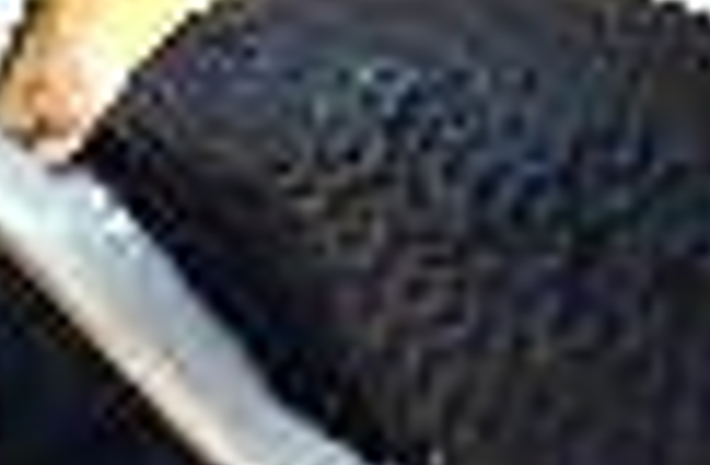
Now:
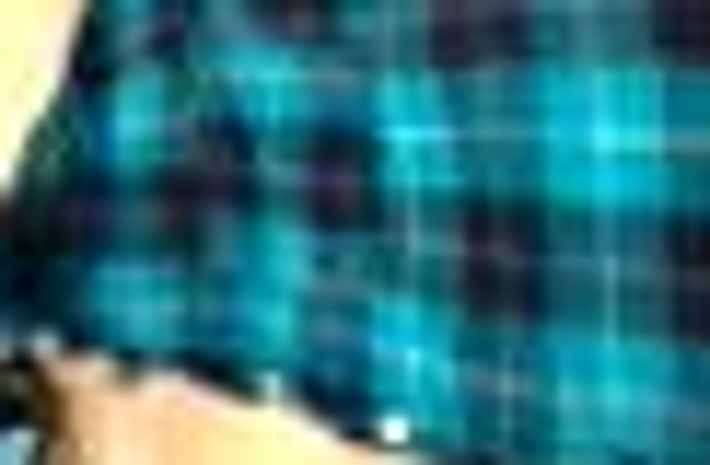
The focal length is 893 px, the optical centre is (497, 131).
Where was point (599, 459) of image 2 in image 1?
out of view
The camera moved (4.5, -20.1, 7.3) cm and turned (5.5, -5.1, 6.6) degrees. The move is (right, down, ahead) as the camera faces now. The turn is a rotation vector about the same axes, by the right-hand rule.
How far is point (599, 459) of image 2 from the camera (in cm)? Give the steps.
In image 1: out of view, so can't triangulate
Depth ≈ 28.6 cm
